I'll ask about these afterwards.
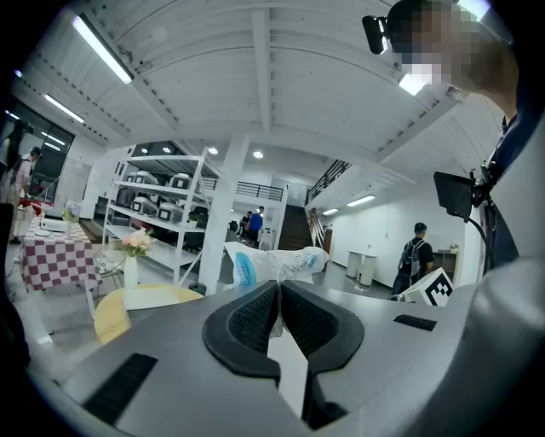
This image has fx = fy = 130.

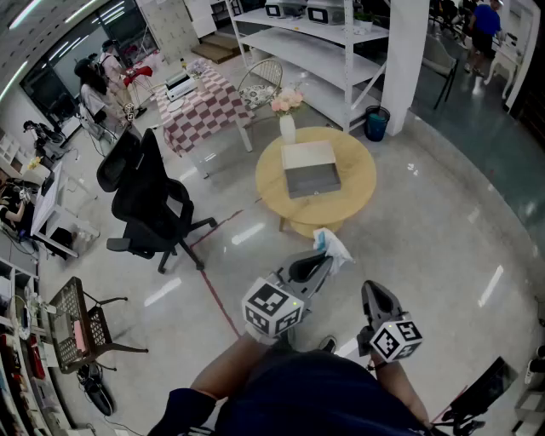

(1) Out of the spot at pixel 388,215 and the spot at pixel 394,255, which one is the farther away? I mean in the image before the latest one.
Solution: The spot at pixel 388,215 is further away.
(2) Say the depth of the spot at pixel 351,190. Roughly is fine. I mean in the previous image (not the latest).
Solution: Depth: 3.6 m.
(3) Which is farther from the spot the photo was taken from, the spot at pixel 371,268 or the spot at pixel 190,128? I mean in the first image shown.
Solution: The spot at pixel 371,268, it's more distant.
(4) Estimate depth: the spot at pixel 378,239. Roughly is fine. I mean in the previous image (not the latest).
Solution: 3.0 m or so.
